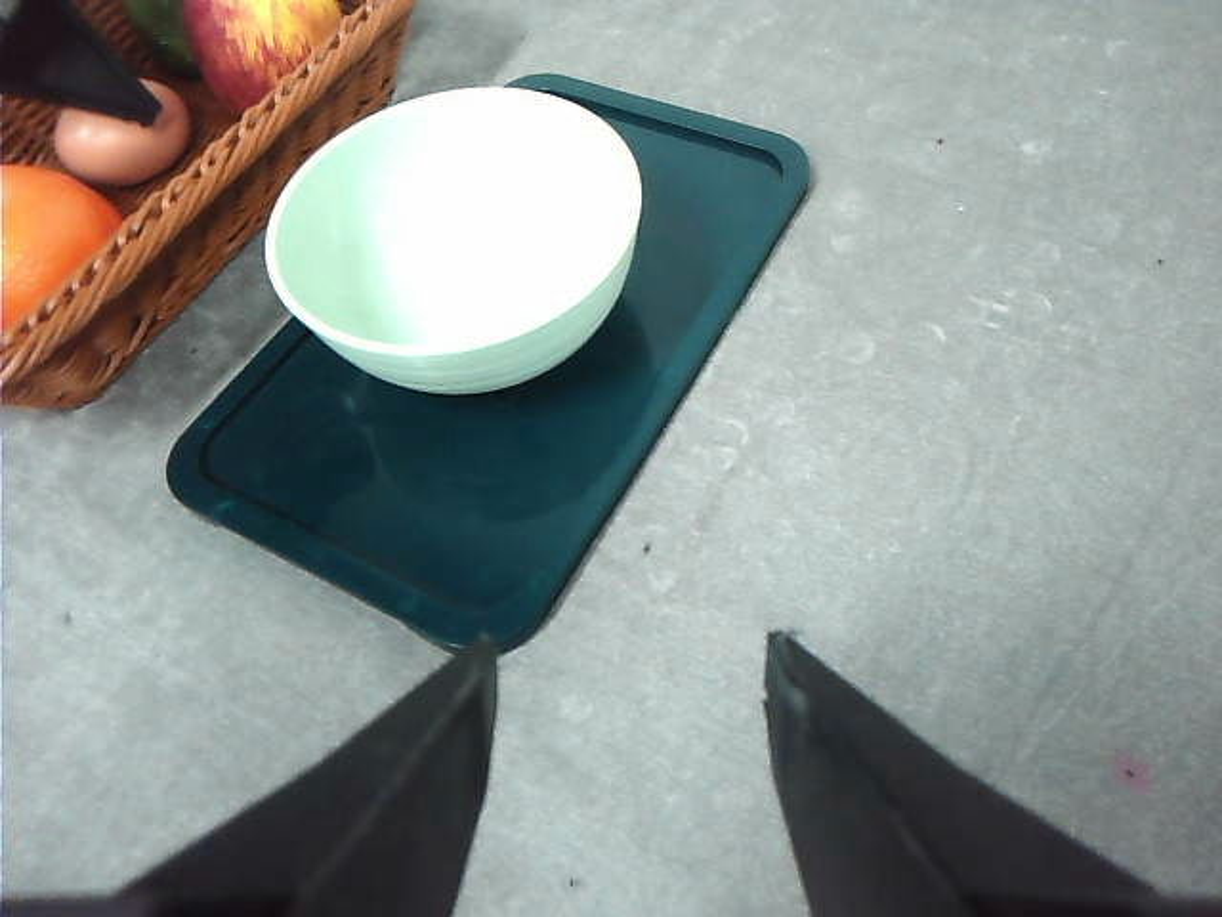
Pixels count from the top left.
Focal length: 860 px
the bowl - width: 123 millimeters
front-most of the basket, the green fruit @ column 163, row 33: the basket
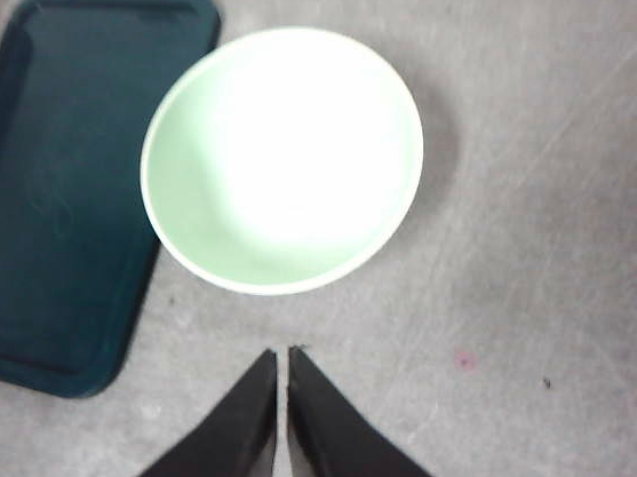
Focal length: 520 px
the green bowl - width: 136 millimeters
